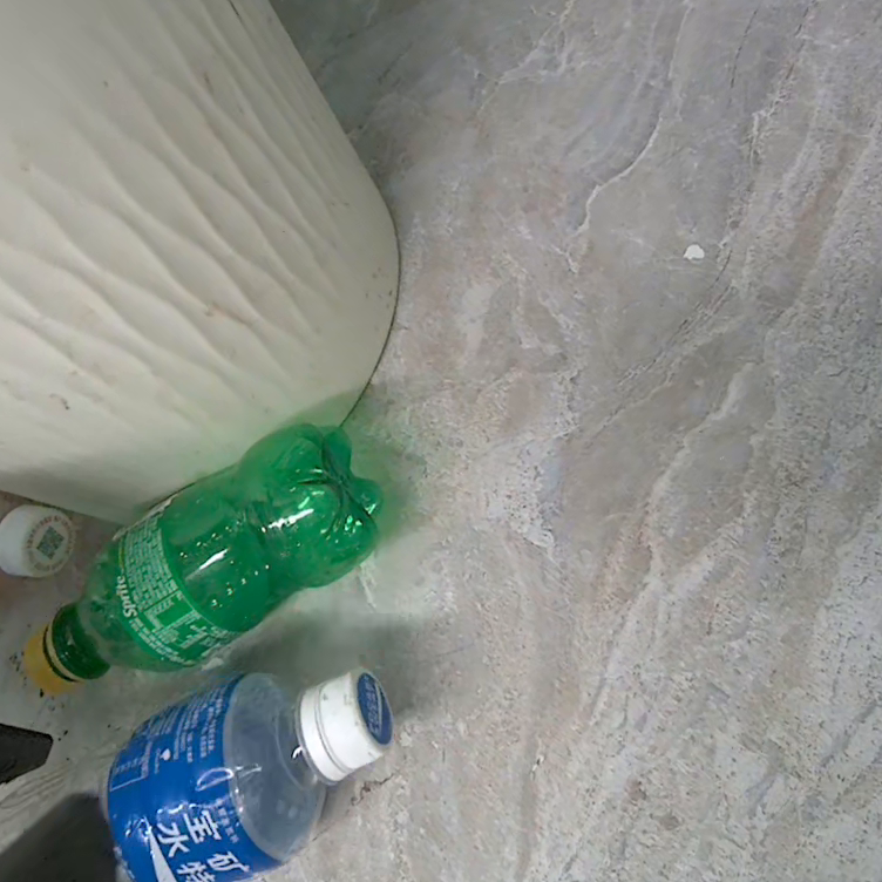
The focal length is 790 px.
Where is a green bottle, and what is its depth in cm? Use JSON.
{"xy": [262, 530], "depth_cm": 30.3}
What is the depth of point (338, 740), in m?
0.278
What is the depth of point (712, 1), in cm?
40.8
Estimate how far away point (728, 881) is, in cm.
25.6
